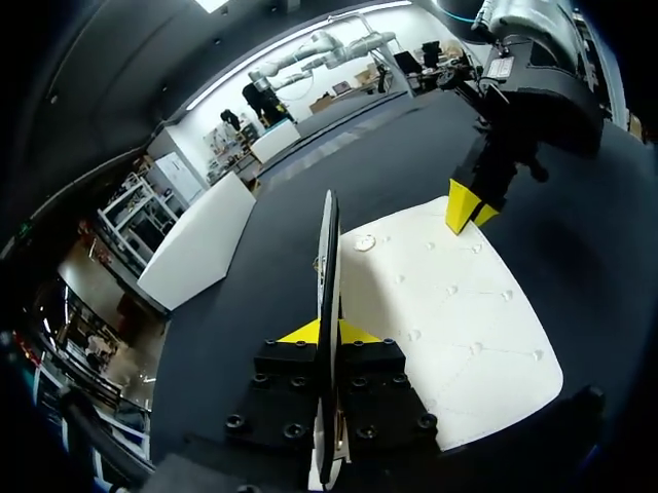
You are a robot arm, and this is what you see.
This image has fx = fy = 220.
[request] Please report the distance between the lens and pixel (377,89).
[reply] 131.7 inches
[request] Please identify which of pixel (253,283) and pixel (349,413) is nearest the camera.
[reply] pixel (349,413)
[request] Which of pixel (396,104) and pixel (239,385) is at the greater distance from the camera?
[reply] pixel (396,104)
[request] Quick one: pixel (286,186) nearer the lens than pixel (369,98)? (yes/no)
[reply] yes
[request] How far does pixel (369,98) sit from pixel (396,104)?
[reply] 19.0 inches
